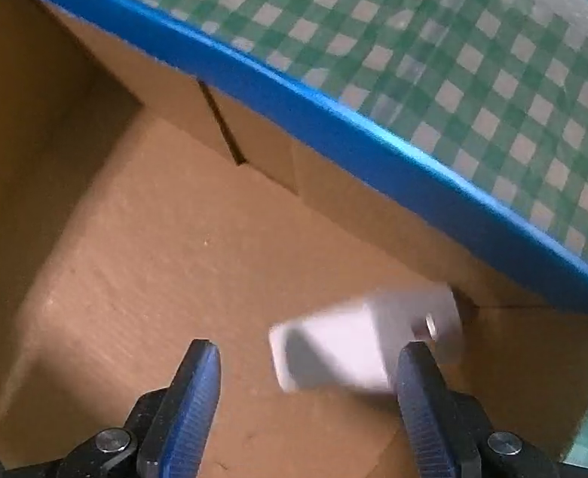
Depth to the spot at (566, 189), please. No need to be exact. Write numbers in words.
five hundred sixty-four millimetres

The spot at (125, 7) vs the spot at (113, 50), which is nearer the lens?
the spot at (125, 7)

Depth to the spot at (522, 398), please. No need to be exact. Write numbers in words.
one hundred twelve millimetres

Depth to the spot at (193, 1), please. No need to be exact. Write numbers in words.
six hundred forty-six millimetres

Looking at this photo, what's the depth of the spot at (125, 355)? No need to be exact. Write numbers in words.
two hundred nine millimetres

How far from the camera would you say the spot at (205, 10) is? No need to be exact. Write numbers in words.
six hundred forty-two millimetres

